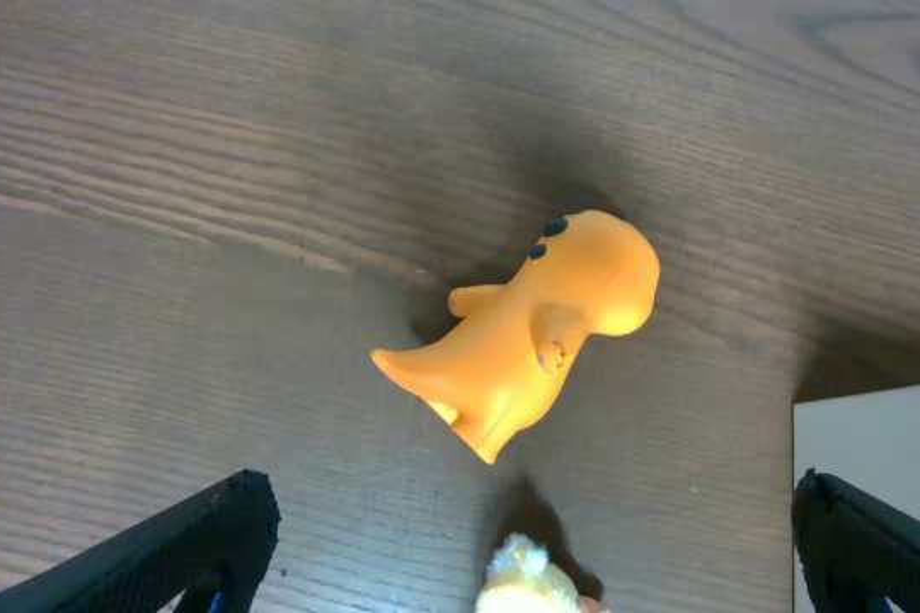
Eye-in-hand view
The straight-line distance between the gripper tips and the orange toy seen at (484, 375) is 150 mm.
